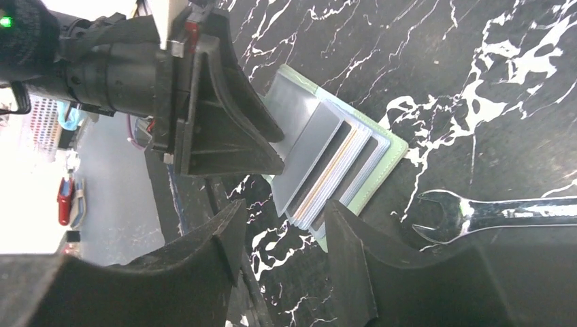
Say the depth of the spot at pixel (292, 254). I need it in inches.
10.5 in
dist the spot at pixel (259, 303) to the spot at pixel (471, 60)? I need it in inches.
10.6 in
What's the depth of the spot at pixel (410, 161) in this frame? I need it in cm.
20.8 cm
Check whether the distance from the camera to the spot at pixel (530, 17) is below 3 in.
no
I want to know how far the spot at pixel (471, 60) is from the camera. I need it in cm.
19.0 cm
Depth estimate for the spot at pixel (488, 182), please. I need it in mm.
175 mm
